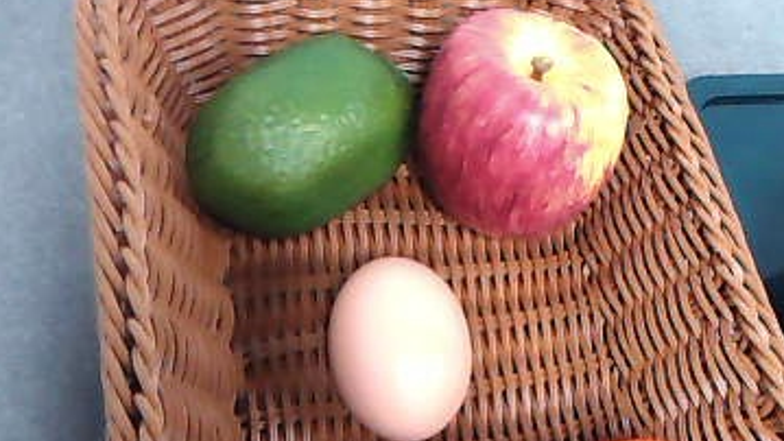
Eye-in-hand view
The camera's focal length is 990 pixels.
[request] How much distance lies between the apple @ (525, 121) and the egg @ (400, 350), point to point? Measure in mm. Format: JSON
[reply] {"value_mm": 82}
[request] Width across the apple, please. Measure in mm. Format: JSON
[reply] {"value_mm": 69}
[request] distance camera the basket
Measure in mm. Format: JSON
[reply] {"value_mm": 267}
